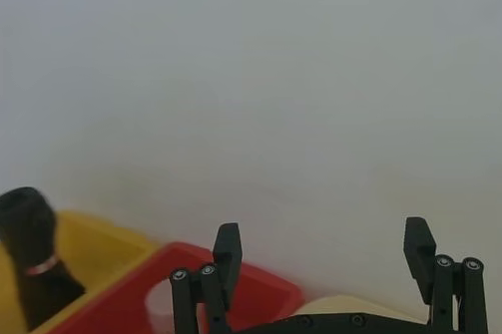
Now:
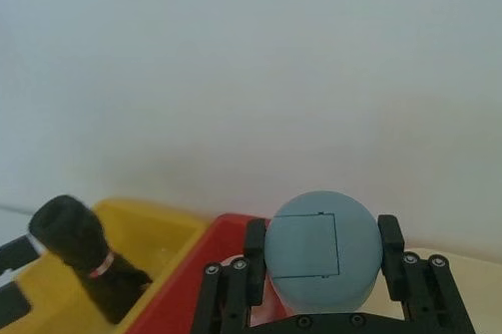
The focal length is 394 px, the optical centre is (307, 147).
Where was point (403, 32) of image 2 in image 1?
[361, 95]
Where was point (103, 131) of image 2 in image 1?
[81, 142]
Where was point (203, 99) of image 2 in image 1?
[183, 126]
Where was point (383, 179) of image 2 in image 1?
[328, 226]
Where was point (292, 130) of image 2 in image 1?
[257, 167]
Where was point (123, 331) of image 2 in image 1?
[42, 333]
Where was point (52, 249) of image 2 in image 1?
[2, 234]
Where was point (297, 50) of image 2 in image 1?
[274, 96]
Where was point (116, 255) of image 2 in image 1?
[59, 260]
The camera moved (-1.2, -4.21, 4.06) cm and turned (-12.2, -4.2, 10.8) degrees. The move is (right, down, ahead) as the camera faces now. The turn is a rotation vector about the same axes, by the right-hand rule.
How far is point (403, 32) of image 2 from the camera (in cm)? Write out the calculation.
Same point in image 1: (361, 95)
Lens distortion: small
With the camera's turn undone = (361, 95) rotated by (12.2, 4.2, -10.8) degrees = (375, -8)
Shift in y = -8 − 32 = -40 px
Pixels from centre = -8 − 147 = -155 px
Depth = (focal length × move down − pixels from centre × move ahead) / shift = (394 × (-4.21) − (-155) × 4.06) / (-40) = (-1658.74 − (-629.3)) / (-40) = -1029.44 / (-40) = 25.7 cm
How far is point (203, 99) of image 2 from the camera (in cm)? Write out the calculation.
Same point in image 1: (183, 126)
Lens distortion: small
With the camera's turn undone = (183, 126) rotated by (12.2, 4.2, -10.8) degrees = (201, 63)
Shift in y = 63 − 99 = -36 px
Pixels from centre = 63 − 147 = -84 px
Depth = (focal length × move down − pixels from centre × move ahead) / shift = (394 × (-4.21) − (-84) × 4.06) / (-36) = (-1658.74 − (-341.04)) / (-36) = -1317.7 / (-36) = 36.6 cm
